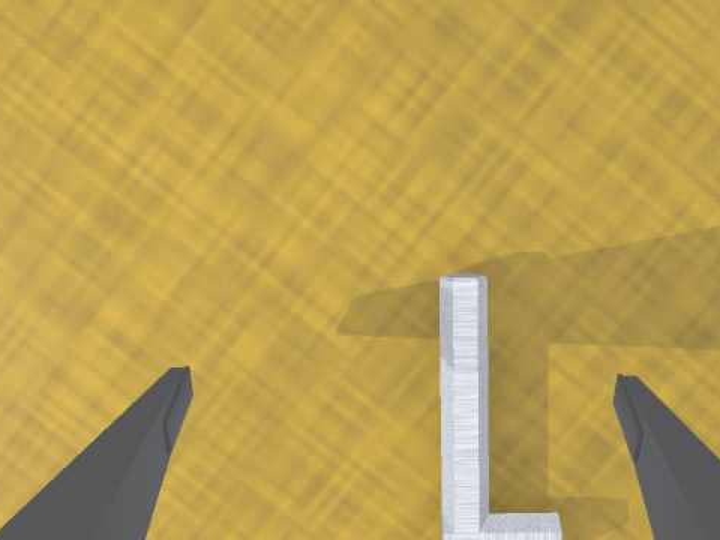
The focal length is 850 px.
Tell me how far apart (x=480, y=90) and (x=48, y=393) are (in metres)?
0.110

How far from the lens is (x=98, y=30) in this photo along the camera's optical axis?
0.568 ft

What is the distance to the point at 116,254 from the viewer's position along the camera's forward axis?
7.00 inches

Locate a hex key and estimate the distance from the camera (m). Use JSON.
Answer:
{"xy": [471, 422], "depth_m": 0.170}

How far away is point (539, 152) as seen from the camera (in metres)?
0.172

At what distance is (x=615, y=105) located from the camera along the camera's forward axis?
171 millimetres

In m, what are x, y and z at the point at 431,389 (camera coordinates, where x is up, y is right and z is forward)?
(-0.025, 0.015, 0.178)

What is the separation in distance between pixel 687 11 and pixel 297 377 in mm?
109

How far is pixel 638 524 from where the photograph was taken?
18.0 cm

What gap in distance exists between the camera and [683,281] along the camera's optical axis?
17.4cm

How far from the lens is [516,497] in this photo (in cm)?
18.0

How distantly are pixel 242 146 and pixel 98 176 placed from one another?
30mm

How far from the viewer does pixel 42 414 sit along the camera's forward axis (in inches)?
7.18

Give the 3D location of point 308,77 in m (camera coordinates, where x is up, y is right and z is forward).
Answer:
(0.039, -0.010, 0.172)
